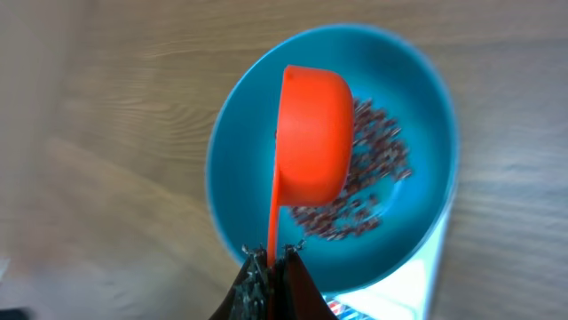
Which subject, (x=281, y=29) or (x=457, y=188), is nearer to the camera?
(x=457, y=188)

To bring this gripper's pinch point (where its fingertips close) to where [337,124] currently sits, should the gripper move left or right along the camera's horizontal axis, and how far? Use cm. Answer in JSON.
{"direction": "right", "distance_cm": 1.9}

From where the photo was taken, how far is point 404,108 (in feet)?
0.665

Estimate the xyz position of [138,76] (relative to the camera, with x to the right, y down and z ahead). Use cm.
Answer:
(-26.0, -14.9, 52.1)

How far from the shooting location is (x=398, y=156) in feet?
0.669

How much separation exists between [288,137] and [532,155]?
0.654 ft

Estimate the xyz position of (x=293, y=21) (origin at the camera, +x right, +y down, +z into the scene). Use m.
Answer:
(0.014, -0.165, 0.346)

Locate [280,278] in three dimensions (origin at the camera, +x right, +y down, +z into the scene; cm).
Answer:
(0.0, 3.1, 7.4)

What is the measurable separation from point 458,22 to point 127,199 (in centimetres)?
48.4

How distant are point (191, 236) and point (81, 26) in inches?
26.55

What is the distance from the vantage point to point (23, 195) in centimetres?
70.5

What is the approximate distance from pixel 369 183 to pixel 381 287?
0.254 feet

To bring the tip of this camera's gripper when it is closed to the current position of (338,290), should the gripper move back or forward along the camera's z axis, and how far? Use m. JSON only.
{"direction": "forward", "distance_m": 0.058}

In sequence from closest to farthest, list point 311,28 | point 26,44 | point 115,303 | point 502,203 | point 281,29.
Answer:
point 502,203 → point 311,28 → point 281,29 → point 115,303 → point 26,44

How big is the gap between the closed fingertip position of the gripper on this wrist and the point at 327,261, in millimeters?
114

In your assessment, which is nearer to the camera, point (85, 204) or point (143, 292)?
point (143, 292)

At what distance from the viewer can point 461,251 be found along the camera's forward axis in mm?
208

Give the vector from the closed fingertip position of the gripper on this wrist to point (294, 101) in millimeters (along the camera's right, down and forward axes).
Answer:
(4, -54, 2)

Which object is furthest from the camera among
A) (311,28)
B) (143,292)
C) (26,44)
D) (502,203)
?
(26,44)

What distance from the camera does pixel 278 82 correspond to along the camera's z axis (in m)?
0.230

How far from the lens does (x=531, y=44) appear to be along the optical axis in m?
0.211

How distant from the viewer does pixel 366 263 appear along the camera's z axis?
6.98 inches

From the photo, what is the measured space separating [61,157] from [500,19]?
0.779 meters

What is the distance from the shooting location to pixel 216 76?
40.0 centimetres

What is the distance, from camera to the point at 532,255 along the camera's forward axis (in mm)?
187

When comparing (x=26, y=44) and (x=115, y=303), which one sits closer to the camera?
(x=115, y=303)

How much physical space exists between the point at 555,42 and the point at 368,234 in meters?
0.191
